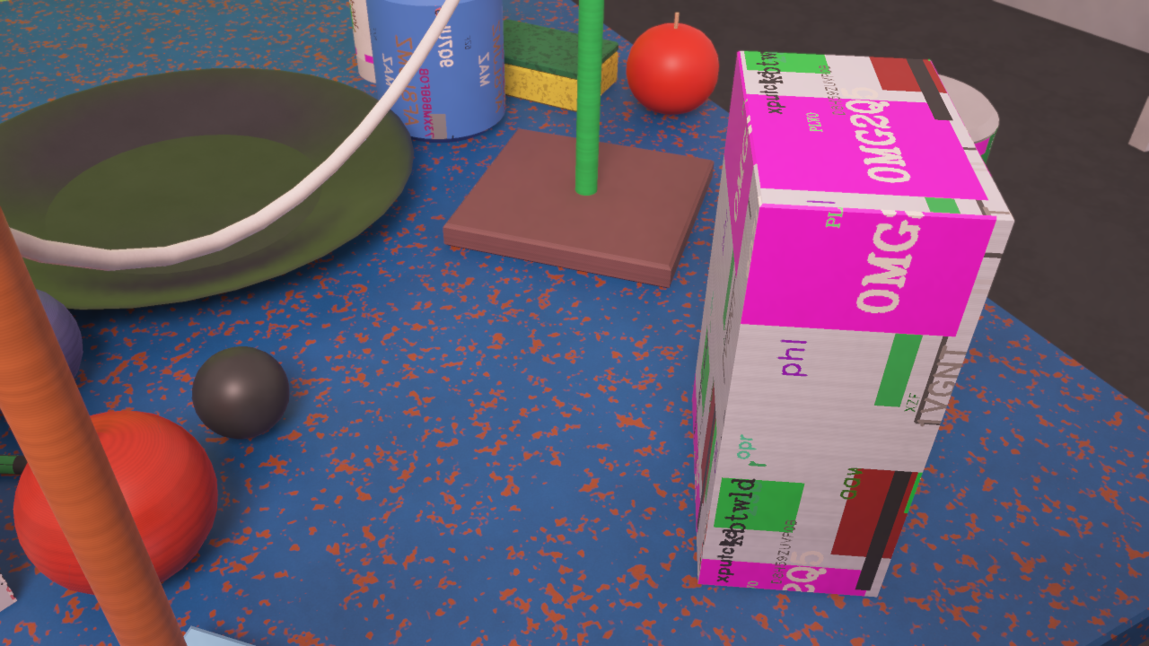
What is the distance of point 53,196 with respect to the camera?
22.01 inches

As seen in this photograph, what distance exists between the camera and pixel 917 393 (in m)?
0.292

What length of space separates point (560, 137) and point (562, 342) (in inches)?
7.24

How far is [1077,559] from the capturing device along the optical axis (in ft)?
1.225

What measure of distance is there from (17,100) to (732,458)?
0.595m

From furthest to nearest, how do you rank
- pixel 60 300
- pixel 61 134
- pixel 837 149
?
pixel 61 134
pixel 60 300
pixel 837 149

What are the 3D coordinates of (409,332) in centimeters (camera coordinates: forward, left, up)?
(47.5, 8.2, -0.5)

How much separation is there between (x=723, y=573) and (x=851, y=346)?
116mm

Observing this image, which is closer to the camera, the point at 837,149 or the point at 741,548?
the point at 837,149

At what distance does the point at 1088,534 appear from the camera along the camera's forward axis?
38.3 cm

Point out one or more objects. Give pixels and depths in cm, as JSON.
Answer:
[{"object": "plate", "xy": [194, 178], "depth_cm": 57.9}]

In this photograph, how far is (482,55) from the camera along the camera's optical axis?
0.597m

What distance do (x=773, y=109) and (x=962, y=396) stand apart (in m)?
0.215

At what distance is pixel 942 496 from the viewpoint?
397 mm

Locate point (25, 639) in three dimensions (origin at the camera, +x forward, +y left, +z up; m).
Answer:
(0.339, 0.195, -0.113)

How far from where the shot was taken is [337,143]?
60.4 cm

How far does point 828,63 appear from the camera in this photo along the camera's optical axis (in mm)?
327

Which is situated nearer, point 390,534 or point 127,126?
point 390,534
